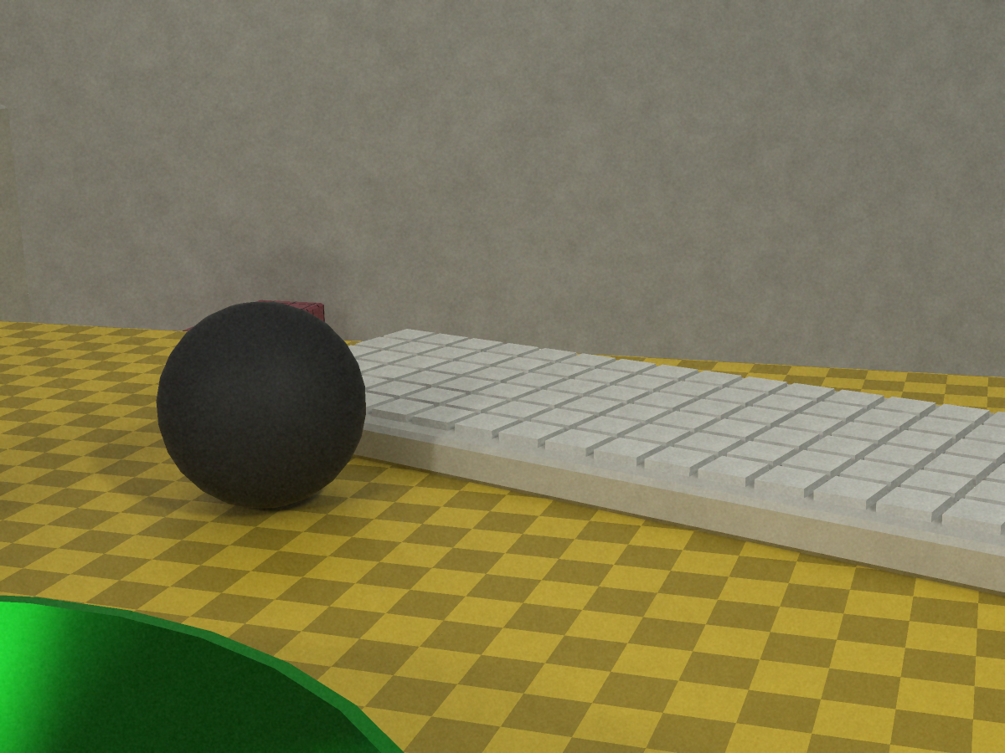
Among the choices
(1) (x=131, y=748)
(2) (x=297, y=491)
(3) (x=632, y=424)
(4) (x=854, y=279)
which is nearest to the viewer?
(1) (x=131, y=748)

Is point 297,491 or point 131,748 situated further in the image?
point 297,491

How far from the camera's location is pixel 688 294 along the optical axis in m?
2.59

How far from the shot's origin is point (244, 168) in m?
2.50

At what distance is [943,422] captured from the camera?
1.553ft

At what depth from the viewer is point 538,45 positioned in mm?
2468

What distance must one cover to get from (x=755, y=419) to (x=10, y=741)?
28.8cm

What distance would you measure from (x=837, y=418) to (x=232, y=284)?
216.5 centimetres

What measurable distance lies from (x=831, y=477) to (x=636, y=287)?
7.110 ft

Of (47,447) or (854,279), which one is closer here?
(47,447)

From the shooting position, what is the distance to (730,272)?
8.463 ft

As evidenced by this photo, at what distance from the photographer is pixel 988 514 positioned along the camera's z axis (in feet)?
1.27

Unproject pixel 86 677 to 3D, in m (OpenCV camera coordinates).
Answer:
(-0.078, 0.056, 0.263)

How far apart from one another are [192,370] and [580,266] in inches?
85.14

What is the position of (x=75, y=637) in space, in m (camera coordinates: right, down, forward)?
(-0.081, 0.050, 0.266)

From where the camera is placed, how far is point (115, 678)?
10.26 inches

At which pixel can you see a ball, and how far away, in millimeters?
[261,405], 421 millimeters

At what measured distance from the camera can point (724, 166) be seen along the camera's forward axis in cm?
253.1
